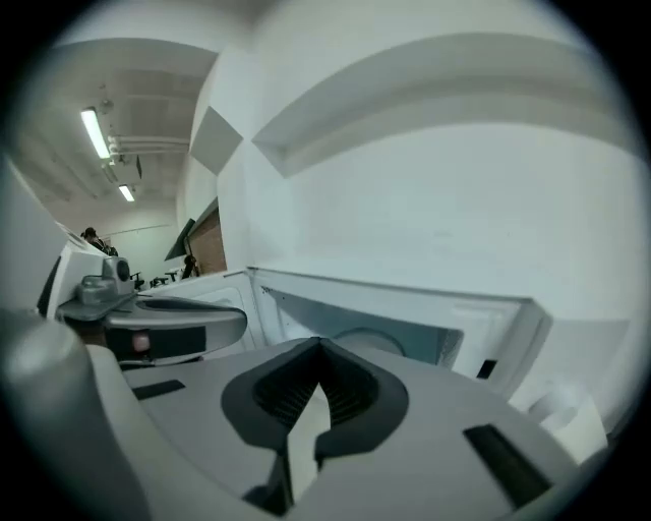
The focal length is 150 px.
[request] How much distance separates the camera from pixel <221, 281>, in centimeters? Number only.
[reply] 21
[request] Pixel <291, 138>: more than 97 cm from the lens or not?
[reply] no
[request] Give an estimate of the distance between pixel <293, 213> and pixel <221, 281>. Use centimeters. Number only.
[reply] 49
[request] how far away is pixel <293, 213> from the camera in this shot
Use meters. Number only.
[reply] 0.63
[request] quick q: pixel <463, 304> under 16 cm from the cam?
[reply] yes
